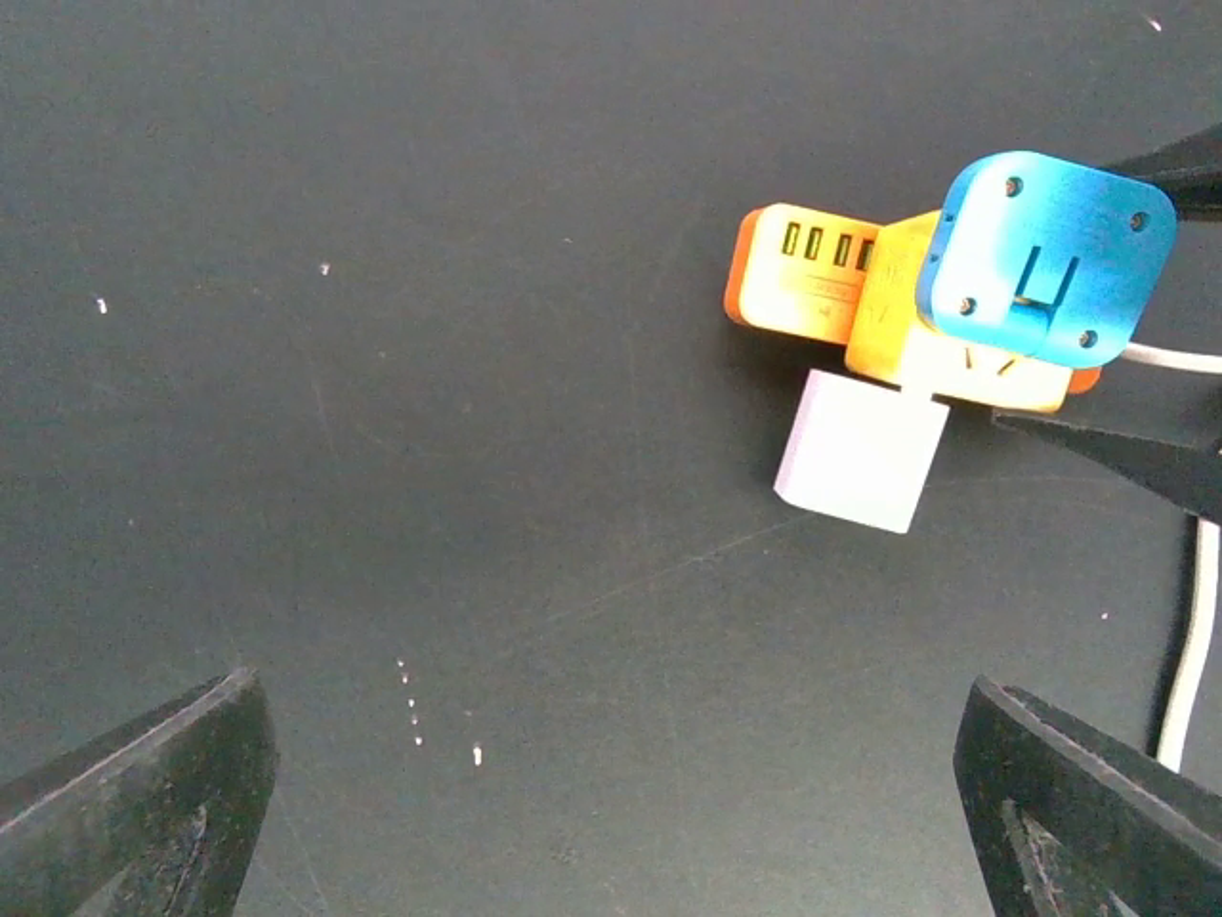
[request] Someone sharing the camera's viewpoint is told to glance toward the yellow adapter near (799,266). With 12 o'clock straight ahead, should they glance nearer 9 o'clock or 3 o'clock?
[reply] 3 o'clock
[request] Is the blue plug near (1051,249) more or less of a hazard to an arm working on the left side of the view than to one on the right?
[reply] less
[request] In standard image coordinates, is the x value of the white plug near (863,440) greater than half the image width?
[reply] yes
[request] Compared with the white plug near (863,440), which side edge of the frame is the blue plug near (1051,249) farther from, left or right?
[reply] left
